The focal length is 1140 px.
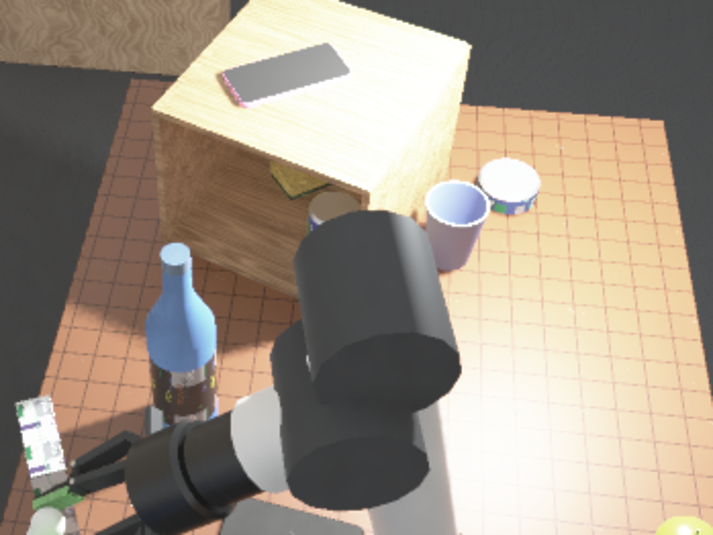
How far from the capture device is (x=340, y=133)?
1357 millimetres

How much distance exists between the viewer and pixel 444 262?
1.534 m

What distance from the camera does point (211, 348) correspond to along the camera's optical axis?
122.6cm

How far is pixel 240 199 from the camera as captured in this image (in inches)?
62.78

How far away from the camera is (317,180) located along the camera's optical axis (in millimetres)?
1600

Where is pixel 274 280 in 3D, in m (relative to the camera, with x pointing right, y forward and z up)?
(-0.108, 1.500, -0.017)

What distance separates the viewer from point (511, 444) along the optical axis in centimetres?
137.6

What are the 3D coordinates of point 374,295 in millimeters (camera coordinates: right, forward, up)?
(10, 673, -16)

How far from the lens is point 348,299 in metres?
0.677

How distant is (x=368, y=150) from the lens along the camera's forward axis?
1.342 m

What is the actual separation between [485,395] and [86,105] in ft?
5.222

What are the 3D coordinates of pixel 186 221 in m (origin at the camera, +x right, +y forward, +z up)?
(-0.235, 1.559, 0.064)

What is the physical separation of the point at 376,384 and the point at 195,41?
2126 mm

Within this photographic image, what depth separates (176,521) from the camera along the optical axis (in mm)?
779
